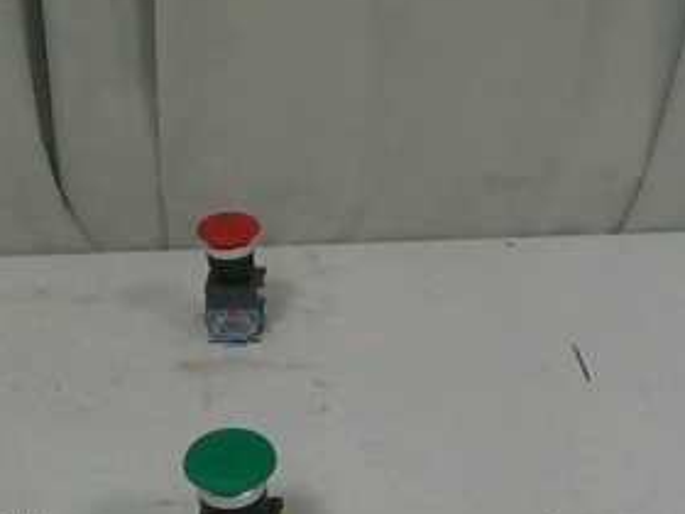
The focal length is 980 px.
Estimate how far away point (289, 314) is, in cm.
63.9
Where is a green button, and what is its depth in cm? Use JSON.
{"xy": [233, 463], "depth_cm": 40.4}
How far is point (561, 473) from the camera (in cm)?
50.2
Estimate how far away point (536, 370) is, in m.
0.58
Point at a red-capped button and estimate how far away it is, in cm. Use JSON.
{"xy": [226, 231], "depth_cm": 58.4}
